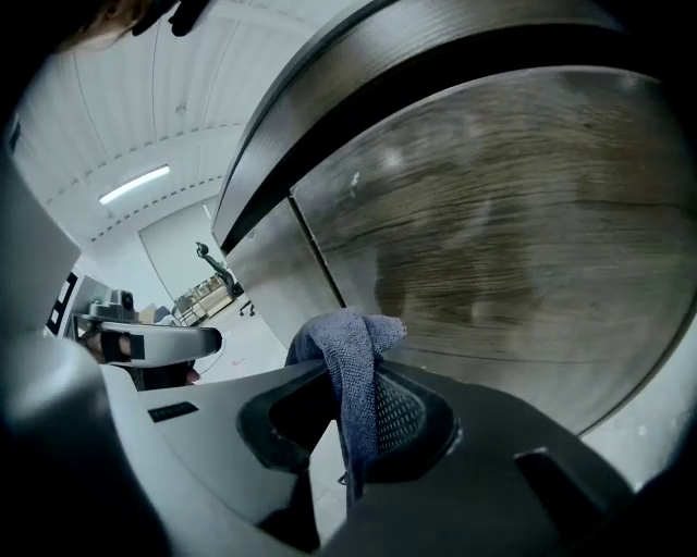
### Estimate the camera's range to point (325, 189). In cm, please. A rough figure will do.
13

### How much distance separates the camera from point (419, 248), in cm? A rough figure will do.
11

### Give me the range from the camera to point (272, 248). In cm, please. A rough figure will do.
22

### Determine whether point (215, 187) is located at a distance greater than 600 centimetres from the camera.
no

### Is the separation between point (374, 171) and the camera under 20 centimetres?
yes

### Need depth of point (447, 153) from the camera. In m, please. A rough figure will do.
0.07

